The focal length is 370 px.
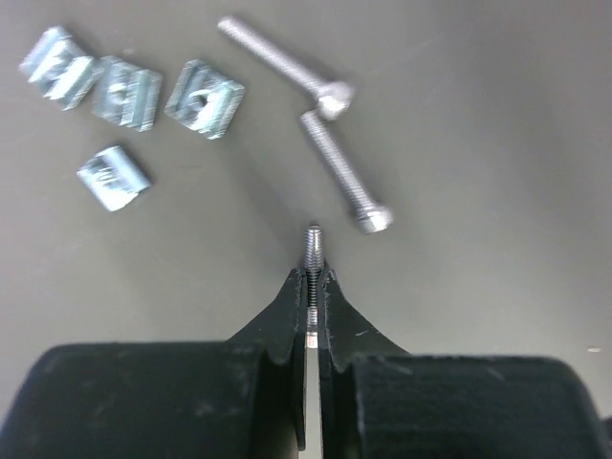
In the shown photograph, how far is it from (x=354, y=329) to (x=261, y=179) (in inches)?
2.88

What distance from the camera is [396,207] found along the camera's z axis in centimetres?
14.1

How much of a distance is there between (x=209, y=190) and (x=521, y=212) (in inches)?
4.64

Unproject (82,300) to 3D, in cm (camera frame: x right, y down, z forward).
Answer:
(-9.8, 3.0, 15.9)

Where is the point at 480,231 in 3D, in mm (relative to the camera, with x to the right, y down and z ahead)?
(65, 1, 143)

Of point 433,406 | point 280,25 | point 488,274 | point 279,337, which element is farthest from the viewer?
point 488,274

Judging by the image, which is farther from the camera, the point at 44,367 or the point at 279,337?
the point at 279,337

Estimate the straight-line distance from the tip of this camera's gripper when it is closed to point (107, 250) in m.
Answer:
0.085

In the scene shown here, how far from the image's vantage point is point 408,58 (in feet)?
0.409

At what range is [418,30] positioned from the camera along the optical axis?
122 millimetres

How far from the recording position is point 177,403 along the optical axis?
3.1cm

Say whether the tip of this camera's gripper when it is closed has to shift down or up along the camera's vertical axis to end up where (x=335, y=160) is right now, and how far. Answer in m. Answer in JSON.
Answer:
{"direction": "up", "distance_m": 0.044}

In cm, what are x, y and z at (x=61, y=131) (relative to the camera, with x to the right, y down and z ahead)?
(-9.2, -3.7, 13.7)

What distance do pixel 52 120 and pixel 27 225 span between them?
45mm

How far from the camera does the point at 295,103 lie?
13.1 centimetres

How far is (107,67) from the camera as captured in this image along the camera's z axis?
127 millimetres

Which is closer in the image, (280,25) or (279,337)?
(279,337)

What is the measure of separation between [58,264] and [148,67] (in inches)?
3.53

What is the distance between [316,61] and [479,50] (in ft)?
0.179

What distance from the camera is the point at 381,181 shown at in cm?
13.8

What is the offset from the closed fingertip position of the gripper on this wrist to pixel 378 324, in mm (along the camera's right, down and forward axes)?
(27, 21, 8)

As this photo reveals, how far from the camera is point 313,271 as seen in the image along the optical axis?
14.5 cm

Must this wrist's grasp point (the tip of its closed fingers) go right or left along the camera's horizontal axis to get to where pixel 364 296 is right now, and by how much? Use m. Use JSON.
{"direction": "right", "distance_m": 0.021}

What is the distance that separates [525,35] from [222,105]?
103 mm

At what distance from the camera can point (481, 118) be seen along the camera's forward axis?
0.425ft

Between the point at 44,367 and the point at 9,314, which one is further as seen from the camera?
the point at 9,314

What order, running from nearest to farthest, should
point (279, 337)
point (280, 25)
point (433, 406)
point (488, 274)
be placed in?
1. point (433, 406)
2. point (279, 337)
3. point (280, 25)
4. point (488, 274)
